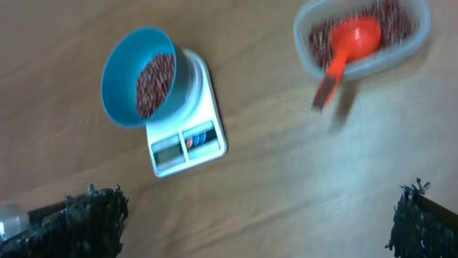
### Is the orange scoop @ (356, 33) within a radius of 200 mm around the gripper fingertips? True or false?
False

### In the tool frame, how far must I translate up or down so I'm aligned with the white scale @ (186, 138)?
189 mm down

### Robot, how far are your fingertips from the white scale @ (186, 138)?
417 mm

